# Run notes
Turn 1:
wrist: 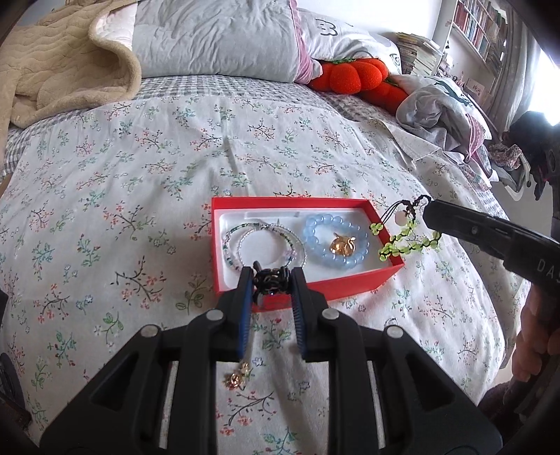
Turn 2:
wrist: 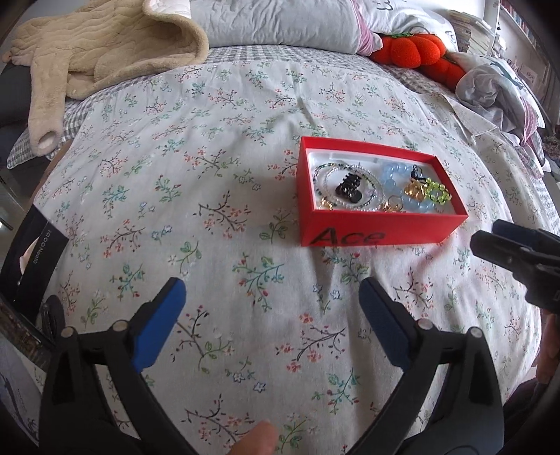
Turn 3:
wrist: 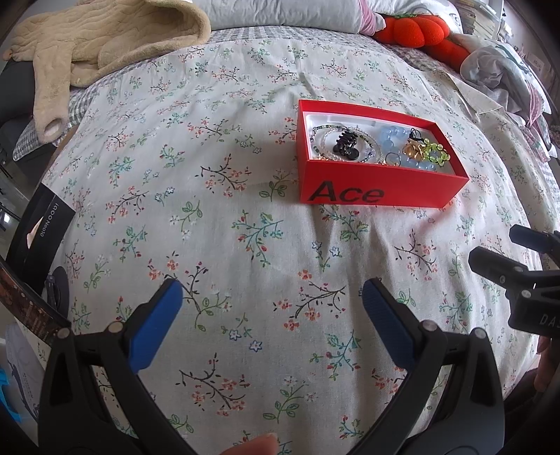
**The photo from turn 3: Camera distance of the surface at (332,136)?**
20 centimetres

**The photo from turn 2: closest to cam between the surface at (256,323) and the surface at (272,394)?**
the surface at (272,394)

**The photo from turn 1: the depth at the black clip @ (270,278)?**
12 centimetres

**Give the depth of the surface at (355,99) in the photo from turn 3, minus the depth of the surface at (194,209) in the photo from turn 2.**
7 centimetres

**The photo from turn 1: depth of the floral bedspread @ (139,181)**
26 centimetres

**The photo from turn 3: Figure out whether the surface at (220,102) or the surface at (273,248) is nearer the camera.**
the surface at (273,248)

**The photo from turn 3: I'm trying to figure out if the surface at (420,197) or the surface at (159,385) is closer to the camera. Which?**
the surface at (159,385)

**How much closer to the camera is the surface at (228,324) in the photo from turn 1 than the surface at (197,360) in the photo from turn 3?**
6 centimetres

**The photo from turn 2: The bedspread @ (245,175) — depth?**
24 centimetres

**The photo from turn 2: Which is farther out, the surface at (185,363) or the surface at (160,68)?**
the surface at (160,68)

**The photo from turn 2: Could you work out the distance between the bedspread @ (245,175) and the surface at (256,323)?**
16 centimetres

